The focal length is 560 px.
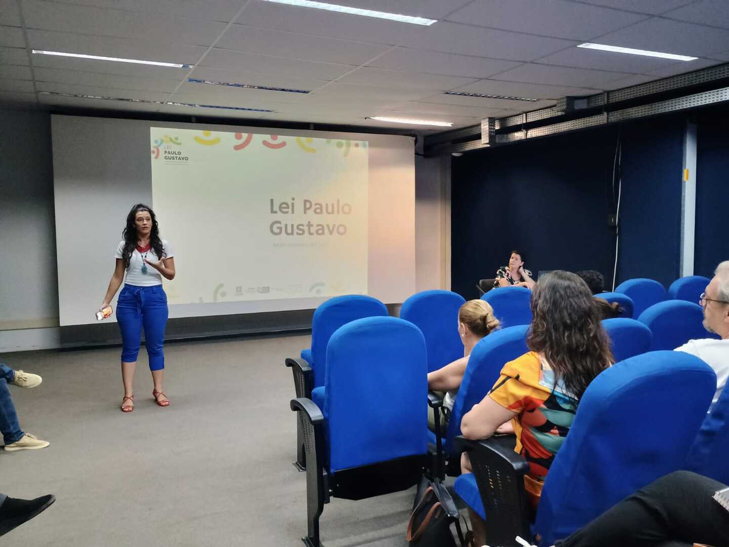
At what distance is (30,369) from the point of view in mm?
5648

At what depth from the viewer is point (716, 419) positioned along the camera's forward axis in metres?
1.64

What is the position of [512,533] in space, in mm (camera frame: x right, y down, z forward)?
(431, 756, 1616)

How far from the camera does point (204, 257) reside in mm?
6844

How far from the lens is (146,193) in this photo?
6.78m

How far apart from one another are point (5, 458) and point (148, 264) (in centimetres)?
160

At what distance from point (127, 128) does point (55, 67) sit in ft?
6.45

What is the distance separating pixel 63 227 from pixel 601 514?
6501 mm

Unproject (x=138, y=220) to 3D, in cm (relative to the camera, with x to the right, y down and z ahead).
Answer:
(-173, -41, 424)

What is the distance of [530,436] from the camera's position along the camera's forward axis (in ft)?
5.49

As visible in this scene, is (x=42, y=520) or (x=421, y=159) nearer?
(x=42, y=520)

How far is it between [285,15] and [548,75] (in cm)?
262

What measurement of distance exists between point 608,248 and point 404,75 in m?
3.26

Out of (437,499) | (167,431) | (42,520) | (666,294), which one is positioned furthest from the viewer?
(666,294)

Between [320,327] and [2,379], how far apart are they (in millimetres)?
2035

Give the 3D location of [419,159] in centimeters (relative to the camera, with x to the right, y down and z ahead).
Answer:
(90, -186, 902)

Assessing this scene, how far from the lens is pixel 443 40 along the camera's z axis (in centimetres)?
397

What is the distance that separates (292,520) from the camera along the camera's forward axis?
2.62 metres

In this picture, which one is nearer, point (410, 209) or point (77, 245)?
point (77, 245)

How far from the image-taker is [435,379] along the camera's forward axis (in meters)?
2.48

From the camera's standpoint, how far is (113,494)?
9.53 feet

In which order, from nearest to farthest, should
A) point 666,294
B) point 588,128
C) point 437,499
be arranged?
point 437,499
point 666,294
point 588,128
